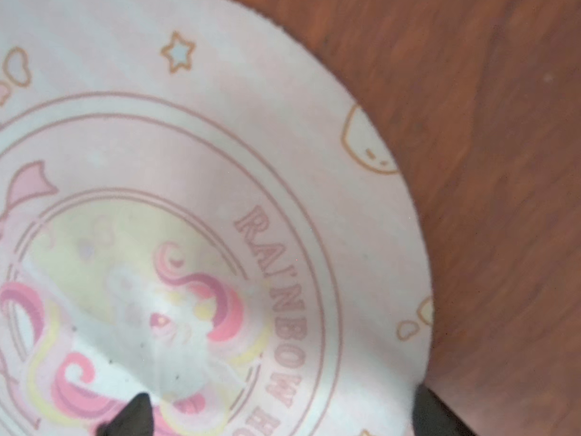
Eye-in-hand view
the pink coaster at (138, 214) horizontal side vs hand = left
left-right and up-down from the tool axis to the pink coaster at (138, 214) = left: 41 mm; up: 49 mm
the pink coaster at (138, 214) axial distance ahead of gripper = 18 mm
